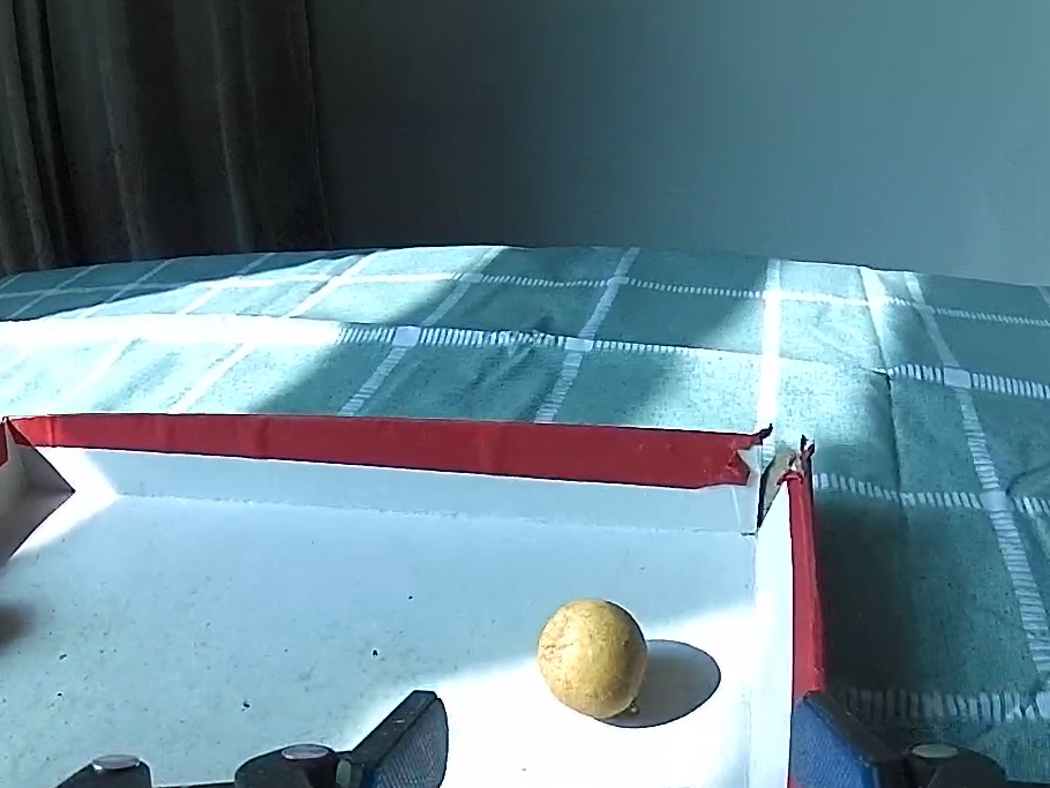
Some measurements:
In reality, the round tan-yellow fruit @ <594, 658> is 1.1 in wide.
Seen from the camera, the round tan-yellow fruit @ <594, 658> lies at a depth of 8.3 in.
